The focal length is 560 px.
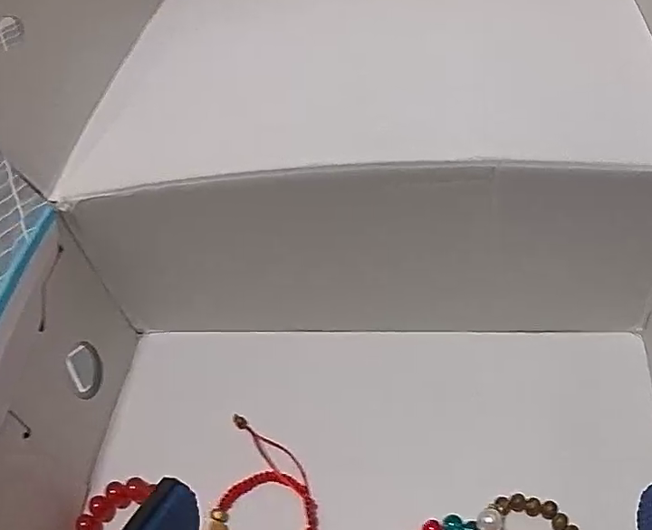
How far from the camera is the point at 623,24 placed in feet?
0.88

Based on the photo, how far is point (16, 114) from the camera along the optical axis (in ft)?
0.87

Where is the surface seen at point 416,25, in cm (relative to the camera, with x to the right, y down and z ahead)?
(4.6, -13.8, 29.6)

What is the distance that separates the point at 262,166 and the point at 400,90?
3.04 inches

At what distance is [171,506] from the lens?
0.315ft

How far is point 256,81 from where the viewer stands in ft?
0.97

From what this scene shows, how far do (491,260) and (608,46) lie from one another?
0.14 meters

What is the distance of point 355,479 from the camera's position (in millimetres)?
265

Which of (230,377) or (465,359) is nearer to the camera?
(465,359)

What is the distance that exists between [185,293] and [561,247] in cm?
21.4

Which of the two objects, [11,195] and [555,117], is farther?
[11,195]

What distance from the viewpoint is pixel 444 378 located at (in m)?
0.30

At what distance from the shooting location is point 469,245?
264 mm

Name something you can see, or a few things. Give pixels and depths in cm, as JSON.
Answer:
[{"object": "white box", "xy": [383, 252], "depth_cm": 27.8}]

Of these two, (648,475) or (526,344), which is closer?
(648,475)

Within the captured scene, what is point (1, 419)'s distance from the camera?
237mm

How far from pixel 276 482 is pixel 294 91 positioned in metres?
0.20

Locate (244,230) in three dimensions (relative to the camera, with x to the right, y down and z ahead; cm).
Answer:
(-4.2, -1.8, 28.3)
